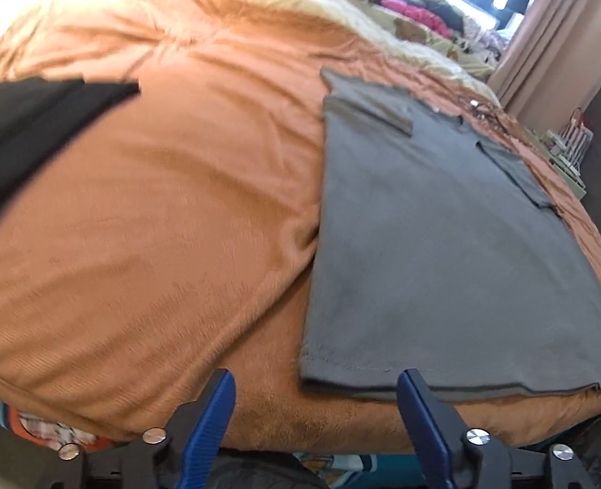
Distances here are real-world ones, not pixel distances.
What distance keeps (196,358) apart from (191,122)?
241 mm

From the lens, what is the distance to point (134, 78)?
345mm

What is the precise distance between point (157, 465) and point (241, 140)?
0.911ft

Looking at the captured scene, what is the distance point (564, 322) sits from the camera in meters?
0.237

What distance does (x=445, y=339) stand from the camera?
0.555 ft

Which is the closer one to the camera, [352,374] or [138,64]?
[352,374]

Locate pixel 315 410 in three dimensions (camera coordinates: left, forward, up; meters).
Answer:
(-0.007, 0.139, -0.081)

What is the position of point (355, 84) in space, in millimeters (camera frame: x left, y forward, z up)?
(-104, 555, 319)

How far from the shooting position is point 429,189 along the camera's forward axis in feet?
1.038

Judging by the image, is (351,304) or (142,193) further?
(142,193)

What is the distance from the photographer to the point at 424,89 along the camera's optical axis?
779 millimetres

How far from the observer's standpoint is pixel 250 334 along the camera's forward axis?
0.526 feet

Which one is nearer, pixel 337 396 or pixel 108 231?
pixel 337 396

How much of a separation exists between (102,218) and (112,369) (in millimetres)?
106

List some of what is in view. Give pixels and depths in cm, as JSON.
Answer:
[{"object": "grey T-shirt", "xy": [437, 254], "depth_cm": 23.0}]

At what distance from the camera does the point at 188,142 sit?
26.2cm

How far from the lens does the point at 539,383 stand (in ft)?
0.564

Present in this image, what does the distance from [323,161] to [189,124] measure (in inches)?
5.50
